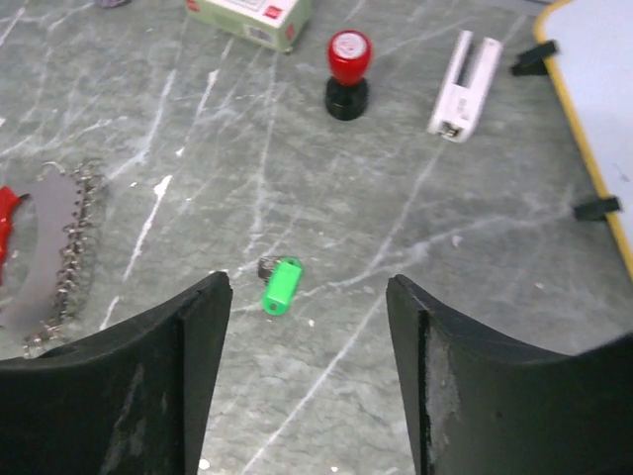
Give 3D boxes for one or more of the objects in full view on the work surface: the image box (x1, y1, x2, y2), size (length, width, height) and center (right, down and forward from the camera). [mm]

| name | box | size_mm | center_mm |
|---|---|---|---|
| white staple remover | [427, 31, 502, 142] | [99, 40, 28] | [133, -133, 348] |

